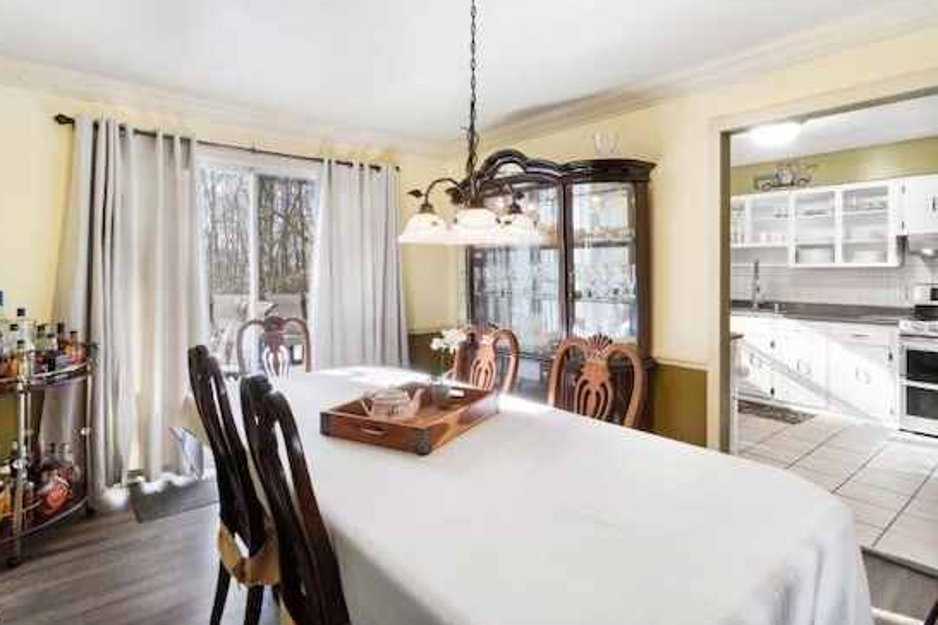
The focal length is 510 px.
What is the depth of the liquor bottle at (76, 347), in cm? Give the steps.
Endpoints: (69, 331), (79, 364)
True size: about 18.5 cm
Size in pixels = sqrt((79 - 69)^2 + (364 - 331)^2) = 34 px
Distance = focal length * true size / size in pixels = 510 * 18.5 / 34 = 277.5 cm
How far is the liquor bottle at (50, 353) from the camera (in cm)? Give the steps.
Endpoints: (51, 334), (46, 372)
True size: about 19.7 cm
Size in pixels = sqrt((51 - 46)^2 + (372 - 334)^2) = 38 px
Distance = focal length * true size / size in pixels = 510 * 19.7 / 38 = 264.4 cm
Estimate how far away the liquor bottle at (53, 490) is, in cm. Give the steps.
Endpoints: (54, 464), (43, 516)
True size: about 26.8 cm
Size in pixels = sqrt((54 - 43)^2 + (516 - 464)^2) = 53 px
Distance = focal length * true size / size in pixels = 510 * 26.8 / 53 = 257.9 cm
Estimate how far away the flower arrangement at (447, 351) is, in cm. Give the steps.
Endpoints: (453, 327), (453, 371)
True size: about 21.3 cm
Size in pixels = 371 - 327 = 44 px
Distance = focal length * true size / size in pixels = 510 * 21.3 / 44 = 246.9 cm
